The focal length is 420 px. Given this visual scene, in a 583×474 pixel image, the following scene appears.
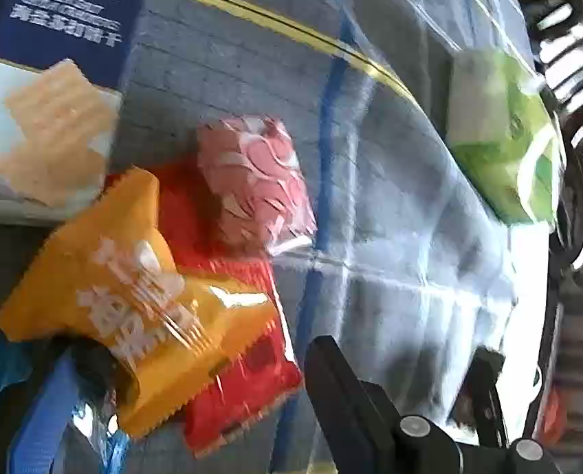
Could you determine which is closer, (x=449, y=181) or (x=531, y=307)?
(x=449, y=181)

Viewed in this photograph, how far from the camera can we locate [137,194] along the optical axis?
4.65 inches

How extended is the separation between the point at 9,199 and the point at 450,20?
38.0cm

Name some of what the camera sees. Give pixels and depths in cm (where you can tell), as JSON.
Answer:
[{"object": "green tissue pack", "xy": [507, 139], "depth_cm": 26.8}, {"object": "pink packet", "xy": [253, 173], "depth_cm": 13.8}, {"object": "blue candy wrapper", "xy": [5, 373]}, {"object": "orange snack bag", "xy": [129, 297], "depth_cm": 10.4}, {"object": "red snack bag", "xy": [239, 373]}]

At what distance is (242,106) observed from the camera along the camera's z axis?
0.586 ft

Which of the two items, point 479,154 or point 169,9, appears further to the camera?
point 479,154

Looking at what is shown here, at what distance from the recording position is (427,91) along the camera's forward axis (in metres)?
0.289

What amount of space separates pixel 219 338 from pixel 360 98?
155mm

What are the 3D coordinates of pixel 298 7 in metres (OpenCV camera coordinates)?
(0.008, -0.115, 0.192)

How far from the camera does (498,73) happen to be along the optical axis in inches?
10.78

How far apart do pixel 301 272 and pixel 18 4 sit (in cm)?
16.2

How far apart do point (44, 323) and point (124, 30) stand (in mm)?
103

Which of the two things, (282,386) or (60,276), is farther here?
(282,386)

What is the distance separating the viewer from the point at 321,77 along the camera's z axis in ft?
0.680

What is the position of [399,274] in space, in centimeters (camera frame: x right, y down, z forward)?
(6.6, 2.2, 25.0)

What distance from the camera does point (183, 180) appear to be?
0.148 meters

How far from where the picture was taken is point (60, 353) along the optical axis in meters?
0.085

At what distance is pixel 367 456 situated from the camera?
2.77 inches
